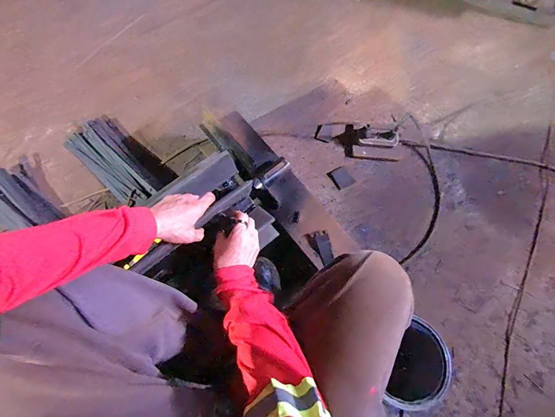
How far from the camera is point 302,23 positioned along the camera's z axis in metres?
1.192

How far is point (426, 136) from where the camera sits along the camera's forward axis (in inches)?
39.98

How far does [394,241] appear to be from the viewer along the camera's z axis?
89.6 centimetres

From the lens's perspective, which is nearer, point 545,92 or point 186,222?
point 186,222

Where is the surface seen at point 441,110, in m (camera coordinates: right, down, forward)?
(0.545, -0.325, 1.051)

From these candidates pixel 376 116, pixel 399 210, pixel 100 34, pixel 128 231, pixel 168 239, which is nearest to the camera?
pixel 128 231

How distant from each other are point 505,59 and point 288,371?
4.270 feet

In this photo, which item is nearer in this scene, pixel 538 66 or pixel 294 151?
pixel 294 151

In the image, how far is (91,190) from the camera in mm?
925

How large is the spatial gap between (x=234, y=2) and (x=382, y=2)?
572 millimetres

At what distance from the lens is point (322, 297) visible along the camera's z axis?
1.445 ft

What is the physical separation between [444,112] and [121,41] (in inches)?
46.36

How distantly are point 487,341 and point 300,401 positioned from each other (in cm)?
70.7

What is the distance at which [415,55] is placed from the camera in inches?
44.68

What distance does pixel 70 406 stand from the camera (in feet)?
1.217

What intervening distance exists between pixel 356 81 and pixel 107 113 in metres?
0.840

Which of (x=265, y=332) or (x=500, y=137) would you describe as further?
(x=500, y=137)

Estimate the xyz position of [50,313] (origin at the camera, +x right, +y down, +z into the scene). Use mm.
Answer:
(-275, 127, 383)

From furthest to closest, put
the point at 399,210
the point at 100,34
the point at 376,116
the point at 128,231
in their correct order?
the point at 100,34, the point at 376,116, the point at 399,210, the point at 128,231

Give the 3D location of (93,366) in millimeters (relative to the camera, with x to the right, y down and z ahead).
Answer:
(-234, 200, 401)

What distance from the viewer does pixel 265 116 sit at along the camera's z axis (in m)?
1.037

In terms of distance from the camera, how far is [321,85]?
1.092 m

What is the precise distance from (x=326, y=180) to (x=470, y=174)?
0.448 m
